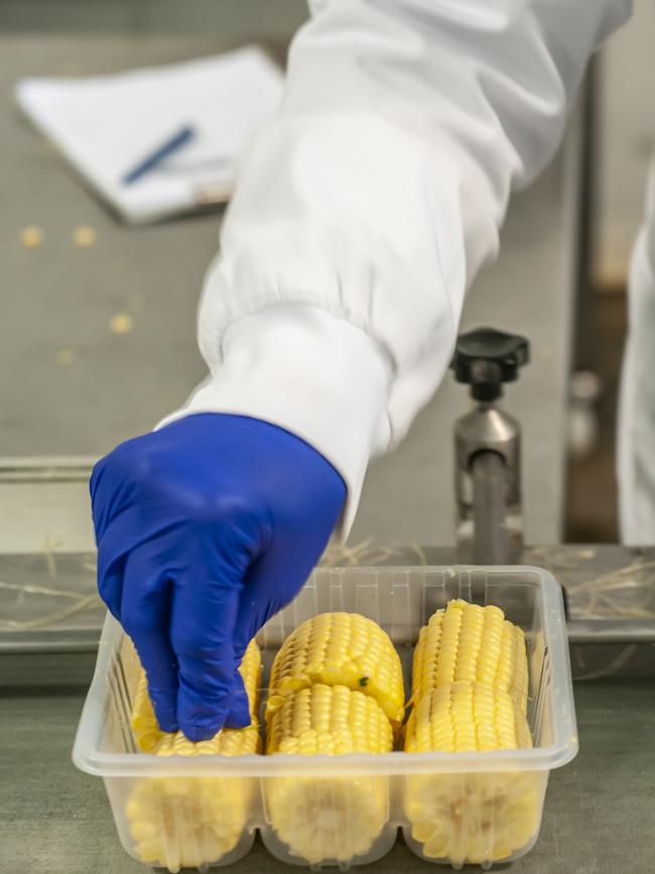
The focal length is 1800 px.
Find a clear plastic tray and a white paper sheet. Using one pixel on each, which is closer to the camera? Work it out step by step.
Clear plastic tray: at (347, 784), depth ≈ 78.3 cm
White paper sheet: at (152, 121), depth ≈ 160.6 cm
Depths: 78.3 < 160.6
Answer: clear plastic tray
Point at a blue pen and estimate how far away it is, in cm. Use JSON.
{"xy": [159, 154], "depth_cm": 152.3}
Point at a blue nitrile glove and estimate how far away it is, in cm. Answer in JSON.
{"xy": [209, 552], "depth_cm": 77.0}
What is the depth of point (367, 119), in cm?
94.8
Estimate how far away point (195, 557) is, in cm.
76.9
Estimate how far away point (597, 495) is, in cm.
196.9
